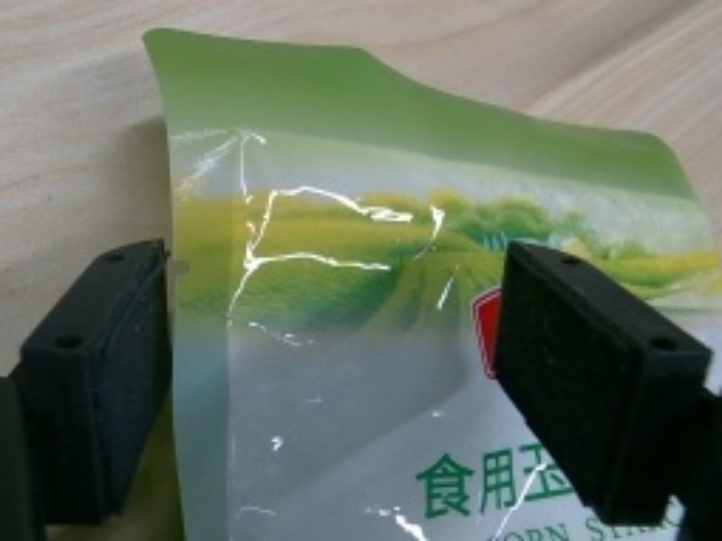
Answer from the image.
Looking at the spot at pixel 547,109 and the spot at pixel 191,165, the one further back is the spot at pixel 547,109.
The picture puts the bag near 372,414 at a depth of 92 millimeters.
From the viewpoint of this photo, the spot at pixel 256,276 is 88 millimeters away.
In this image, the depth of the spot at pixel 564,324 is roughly 88 millimeters.
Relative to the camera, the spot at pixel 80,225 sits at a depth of 115 millimeters.
